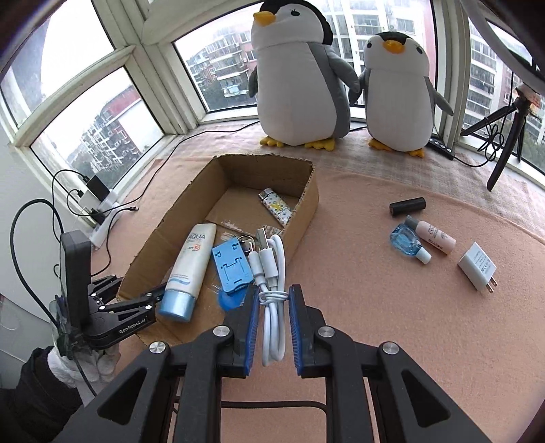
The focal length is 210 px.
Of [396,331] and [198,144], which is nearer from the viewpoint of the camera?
[396,331]

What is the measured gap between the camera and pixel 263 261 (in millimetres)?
133

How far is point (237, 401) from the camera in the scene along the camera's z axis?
0.168m

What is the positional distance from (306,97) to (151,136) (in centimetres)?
51.5

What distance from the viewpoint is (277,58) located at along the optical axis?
0.242 meters

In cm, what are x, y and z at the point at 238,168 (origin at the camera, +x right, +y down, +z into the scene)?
(-5.3, -10.4, 30.4)

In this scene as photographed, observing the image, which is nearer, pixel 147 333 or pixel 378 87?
pixel 147 333

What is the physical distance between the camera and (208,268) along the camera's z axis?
10.30 inches

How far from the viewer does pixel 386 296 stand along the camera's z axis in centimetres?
19.1

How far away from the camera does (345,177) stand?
29.3 centimetres

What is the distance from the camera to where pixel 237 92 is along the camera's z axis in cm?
47.8

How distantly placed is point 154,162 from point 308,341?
2.035 ft

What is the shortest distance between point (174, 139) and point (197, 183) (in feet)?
1.394

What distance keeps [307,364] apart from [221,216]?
26.7 cm

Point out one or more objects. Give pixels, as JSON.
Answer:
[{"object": "coiled white USB cable", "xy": [271, 273]}, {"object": "torn brown cardboard box", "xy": [308, 204]}]

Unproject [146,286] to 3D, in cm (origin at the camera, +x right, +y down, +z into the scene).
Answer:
(-17.7, 6.9, 24.8)

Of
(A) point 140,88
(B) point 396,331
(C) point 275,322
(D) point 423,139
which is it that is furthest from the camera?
(A) point 140,88

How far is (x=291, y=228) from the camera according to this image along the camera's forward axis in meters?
0.200
